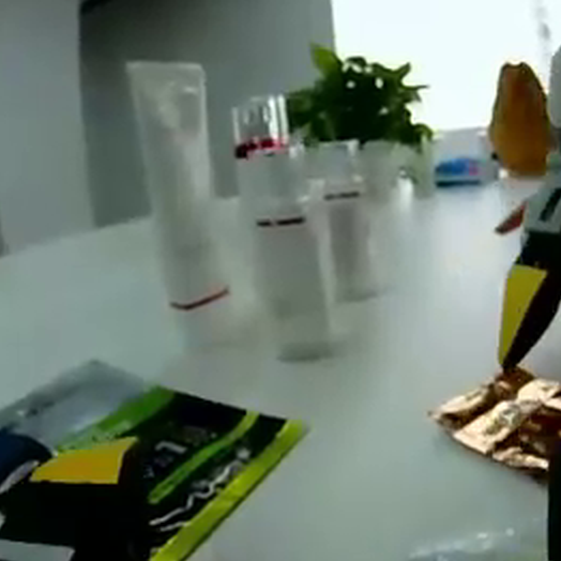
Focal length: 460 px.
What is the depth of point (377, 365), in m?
0.243
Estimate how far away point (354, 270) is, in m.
0.357
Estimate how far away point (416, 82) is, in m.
2.437
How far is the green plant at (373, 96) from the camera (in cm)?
112.7
